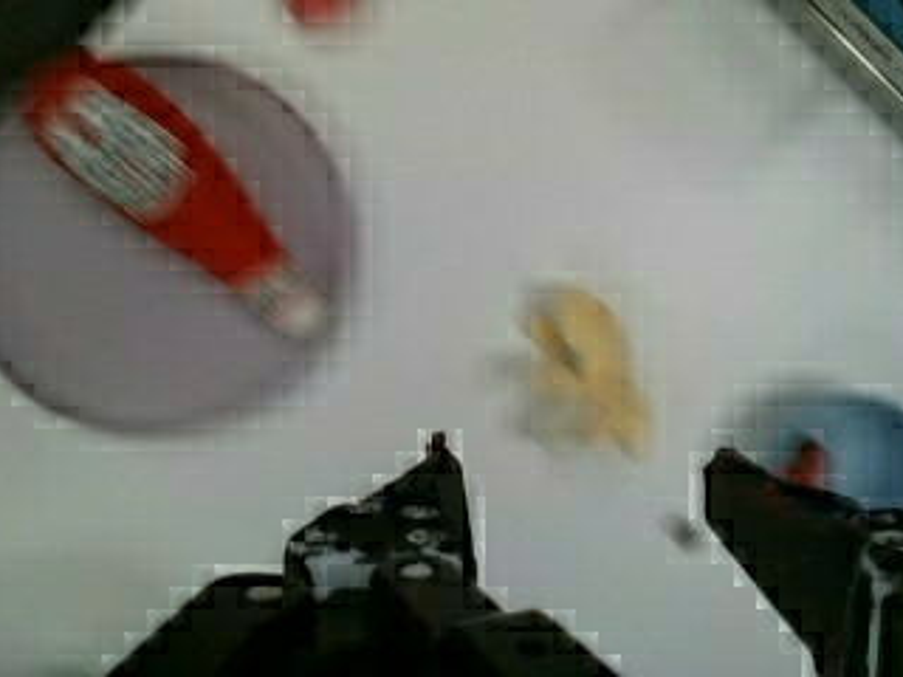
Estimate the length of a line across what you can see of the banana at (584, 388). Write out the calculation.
Actual size ≈ 10.5 cm
Endpoints: (554, 293), (603, 446)
Size in the image = √((603 - 554)² + (446 - 293)²) = 161 px
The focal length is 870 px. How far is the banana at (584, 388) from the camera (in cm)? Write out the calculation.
Distance = focal length × actual size / size in the image = 870 × 10.5 / 161 = 56.7 cm
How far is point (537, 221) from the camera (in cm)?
57.2
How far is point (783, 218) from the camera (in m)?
0.580
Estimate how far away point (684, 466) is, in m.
0.570
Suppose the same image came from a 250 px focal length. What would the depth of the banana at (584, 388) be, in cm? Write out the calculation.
Distance = focal length × actual size / size in the image = 250 × 10.5 / 161 = 16.3 cm
